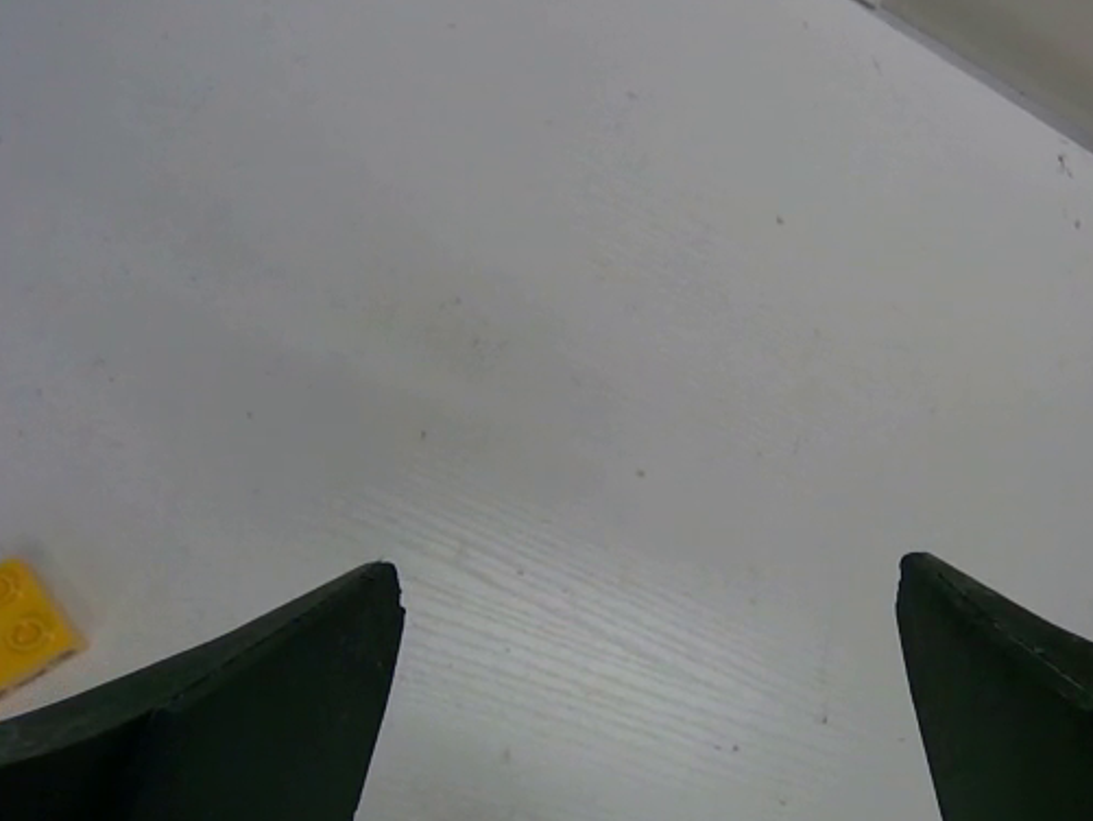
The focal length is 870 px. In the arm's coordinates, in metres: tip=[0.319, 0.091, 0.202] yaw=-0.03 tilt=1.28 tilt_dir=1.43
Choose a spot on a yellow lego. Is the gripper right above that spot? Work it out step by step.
Yellow lego: at (27, 634)
Going straight down, the gripper lands at: (491, 699)
Gap right in the picture ≈ -0.137 m
Gap up in the picture ≈ 0.010 m
Picture right, in the arm's axes = (cos(yaw), sin(yaw)) = (cos(-0.03), sin(-0.03)) = (1.000, -0.030)
Picture up, in the arm's axes = (-sin(yaw), cos(yaw)) = (0.030, 1.000)
Move = gap right × picture right + gap up × picture up = -0.137 × (1.000, -0.030) + 0.010 × (0.030, 1.000) = (-0.137, 0.014) m
New position = tip + move = (0.319, 0.091) + (-0.137, 0.014) = (0.182, 0.105) m
Distance to move = √((-0.137)² + 0.014²) = 0.138 m
Lined up (within 0.02 m)? 0.138 ≥ 0.02, so no
